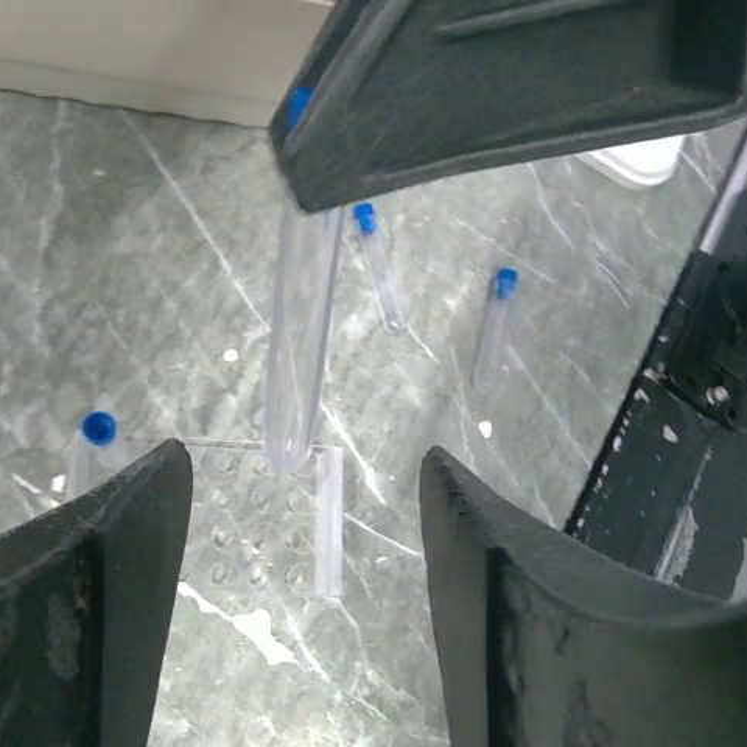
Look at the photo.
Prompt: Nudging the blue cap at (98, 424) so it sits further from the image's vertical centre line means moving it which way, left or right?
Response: Left.

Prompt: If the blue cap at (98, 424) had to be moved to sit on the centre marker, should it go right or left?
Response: Right.

